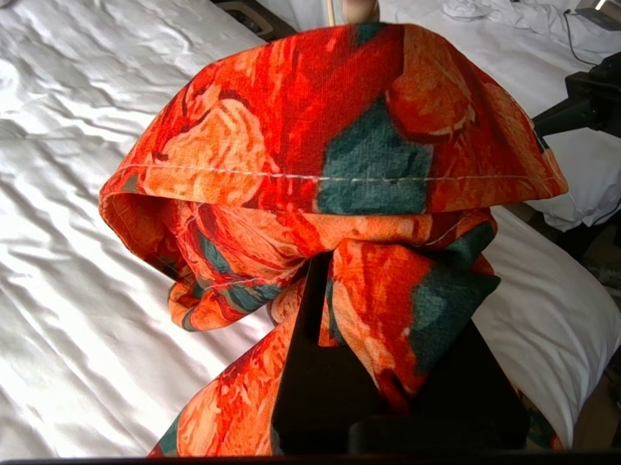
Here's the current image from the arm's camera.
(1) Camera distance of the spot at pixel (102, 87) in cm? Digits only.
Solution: 62.5
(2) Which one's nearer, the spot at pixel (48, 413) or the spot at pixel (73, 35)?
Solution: spot at pixel (48, 413)
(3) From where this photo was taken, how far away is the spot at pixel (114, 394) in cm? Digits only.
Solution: 37.7
